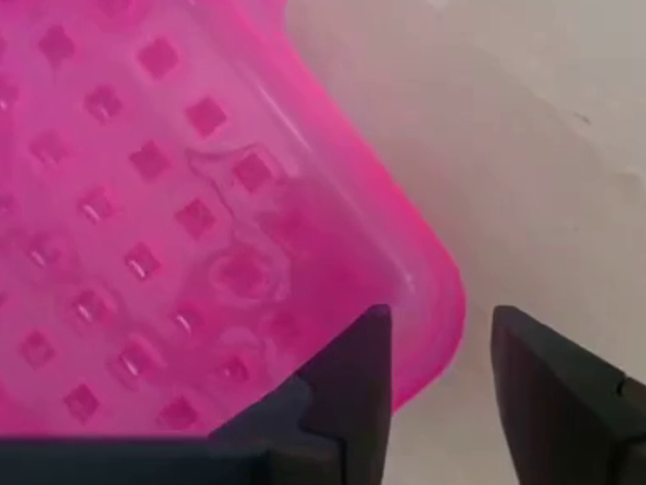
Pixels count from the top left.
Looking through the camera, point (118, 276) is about 0.139m away.
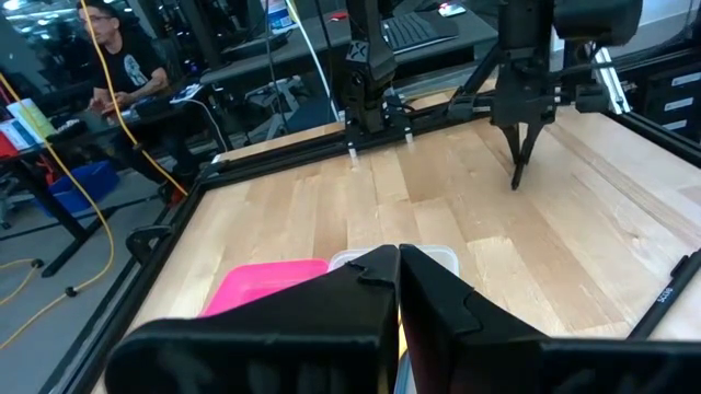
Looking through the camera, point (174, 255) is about 0.552m away.
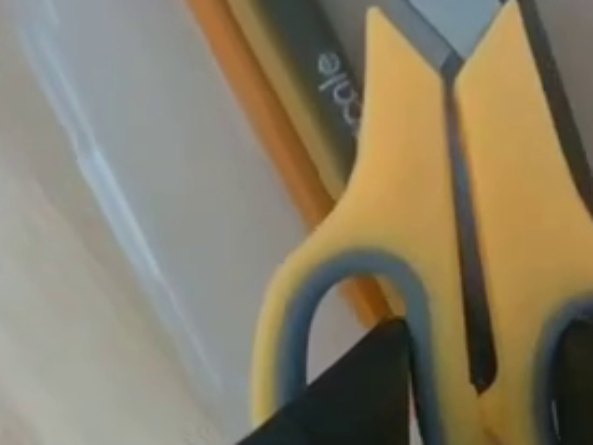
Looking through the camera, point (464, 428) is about 0.092m away.
